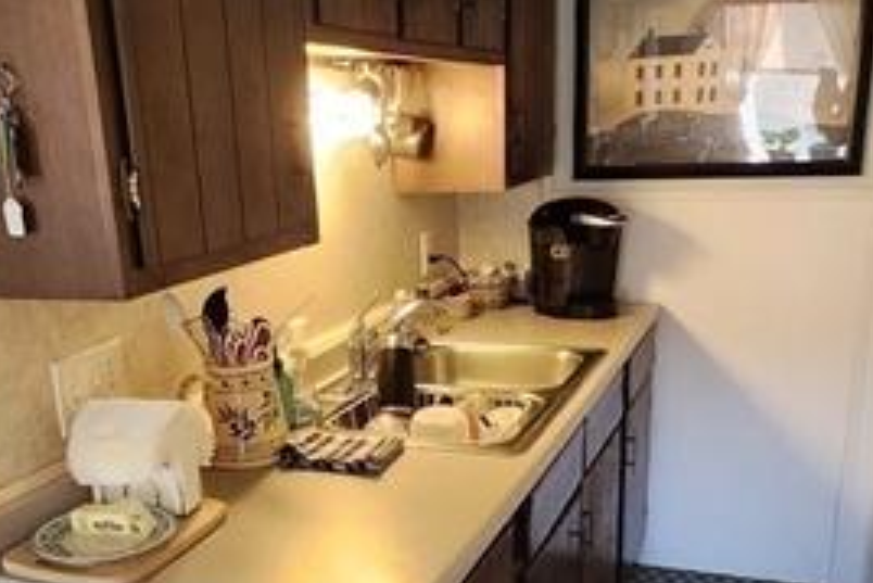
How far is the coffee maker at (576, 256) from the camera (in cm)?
286.3
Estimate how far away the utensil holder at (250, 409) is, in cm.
178.9
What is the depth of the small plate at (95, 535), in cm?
139.8
